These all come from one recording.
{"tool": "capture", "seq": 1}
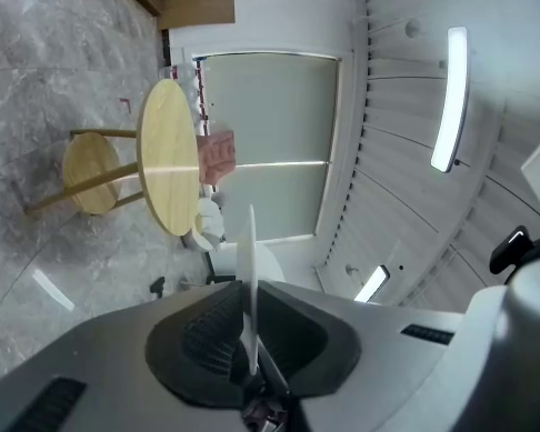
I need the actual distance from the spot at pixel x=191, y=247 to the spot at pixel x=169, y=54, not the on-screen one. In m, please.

Roughly 2.65 m

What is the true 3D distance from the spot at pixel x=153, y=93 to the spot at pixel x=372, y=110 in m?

Roughly 2.73 m

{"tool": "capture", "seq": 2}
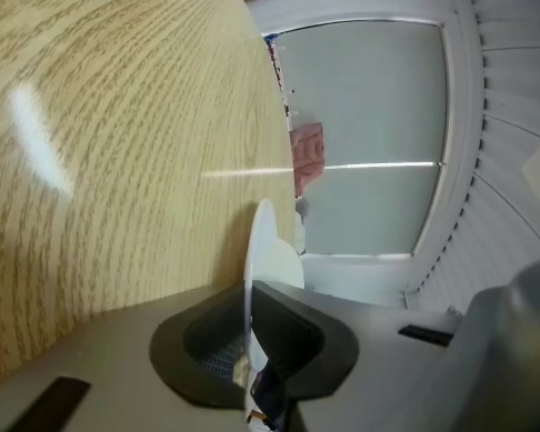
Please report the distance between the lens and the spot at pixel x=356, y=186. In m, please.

Roughly 2.13 m

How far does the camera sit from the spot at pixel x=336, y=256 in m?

Roughly 2.97 m

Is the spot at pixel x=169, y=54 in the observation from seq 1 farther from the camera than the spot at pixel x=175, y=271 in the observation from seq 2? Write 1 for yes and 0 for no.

1

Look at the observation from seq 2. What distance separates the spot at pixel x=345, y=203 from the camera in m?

Roughly 2.31 m

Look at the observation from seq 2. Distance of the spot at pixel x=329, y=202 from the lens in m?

Roughly 2.36 m

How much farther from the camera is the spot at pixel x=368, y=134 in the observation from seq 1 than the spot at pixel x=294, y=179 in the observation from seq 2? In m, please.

0.42 m

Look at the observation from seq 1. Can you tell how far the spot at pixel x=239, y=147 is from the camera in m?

Roughly 2.39 m

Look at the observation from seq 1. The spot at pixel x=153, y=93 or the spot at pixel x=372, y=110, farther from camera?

The spot at pixel x=372, y=110

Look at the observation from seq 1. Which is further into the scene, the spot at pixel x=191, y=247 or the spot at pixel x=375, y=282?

The spot at pixel x=191, y=247

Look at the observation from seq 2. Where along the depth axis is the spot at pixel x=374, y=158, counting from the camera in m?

Roughly 1.85 m

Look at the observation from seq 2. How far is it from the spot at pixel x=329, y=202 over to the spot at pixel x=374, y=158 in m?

Roughly 0.84 m

